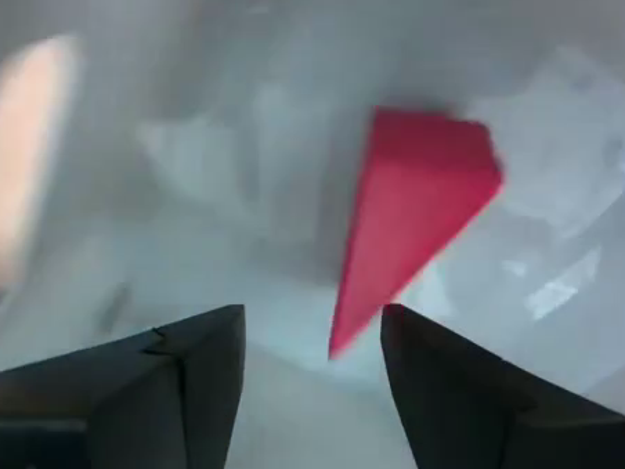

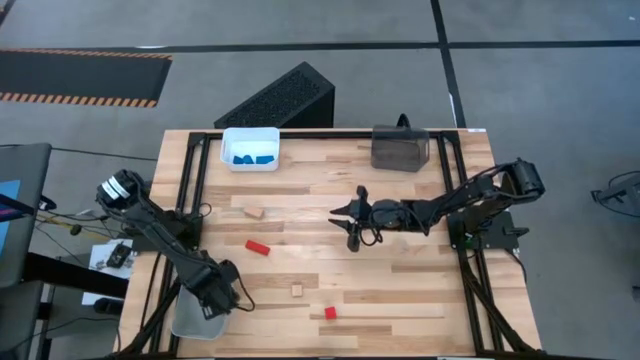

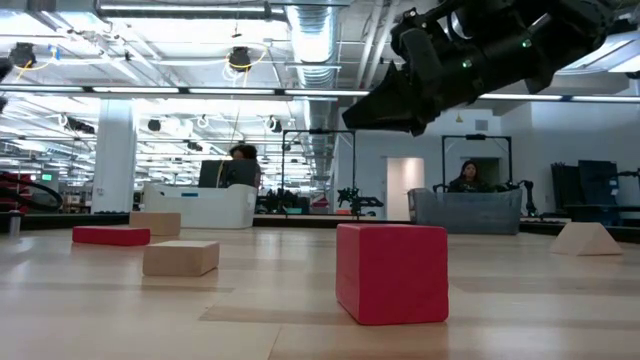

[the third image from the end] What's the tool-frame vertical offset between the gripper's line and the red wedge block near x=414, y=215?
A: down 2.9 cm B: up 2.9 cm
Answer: B
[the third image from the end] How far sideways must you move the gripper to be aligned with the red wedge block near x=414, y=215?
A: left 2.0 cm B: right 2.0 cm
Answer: B
